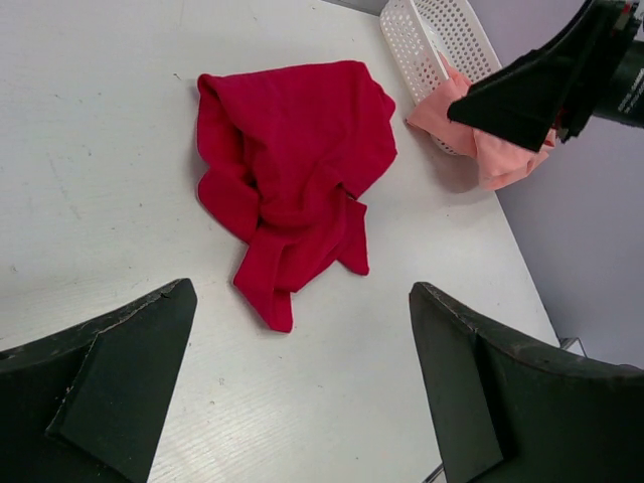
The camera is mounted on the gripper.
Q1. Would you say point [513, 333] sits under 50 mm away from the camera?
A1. no

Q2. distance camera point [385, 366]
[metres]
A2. approximately 0.482 m

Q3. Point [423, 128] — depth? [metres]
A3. approximately 0.656 m

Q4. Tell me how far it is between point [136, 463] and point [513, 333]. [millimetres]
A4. approximately 103 mm

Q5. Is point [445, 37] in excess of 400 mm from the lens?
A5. yes

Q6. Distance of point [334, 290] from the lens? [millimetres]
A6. approximately 472 mm

